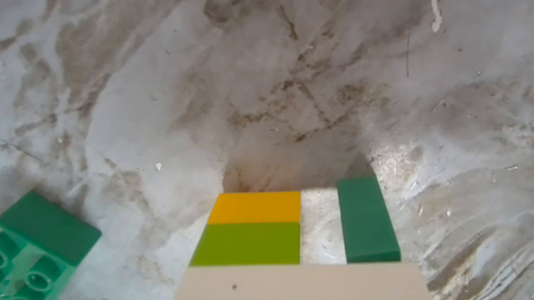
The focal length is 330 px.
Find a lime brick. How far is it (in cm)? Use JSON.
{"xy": [248, 241], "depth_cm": 10.1}
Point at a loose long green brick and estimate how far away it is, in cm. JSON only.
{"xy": [29, 258], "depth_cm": 12.2}
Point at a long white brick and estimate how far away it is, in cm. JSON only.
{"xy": [296, 293], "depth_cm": 8.0}
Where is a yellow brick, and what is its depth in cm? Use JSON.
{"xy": [255, 206], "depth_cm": 11.6}
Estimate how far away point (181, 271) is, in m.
0.148
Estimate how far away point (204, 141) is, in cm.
12.3
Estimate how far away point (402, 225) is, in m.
0.137
